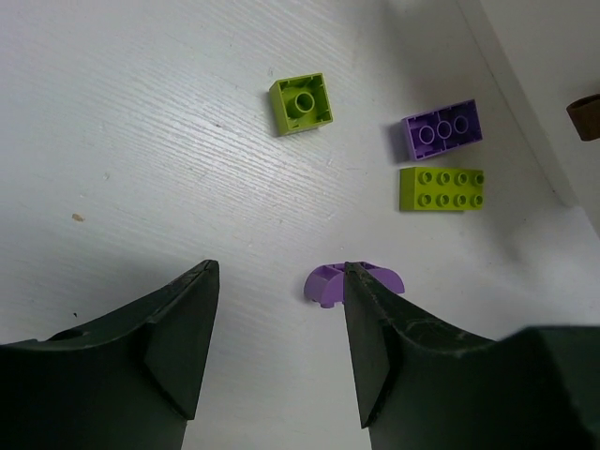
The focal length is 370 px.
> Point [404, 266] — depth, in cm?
~29.0 cm.
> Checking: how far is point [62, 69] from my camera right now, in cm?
~20.9 cm.
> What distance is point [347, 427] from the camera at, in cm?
~28.3 cm.
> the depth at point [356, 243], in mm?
~276 mm.
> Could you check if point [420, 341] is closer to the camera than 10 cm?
Yes.
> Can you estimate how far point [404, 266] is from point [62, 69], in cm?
~26.4 cm.
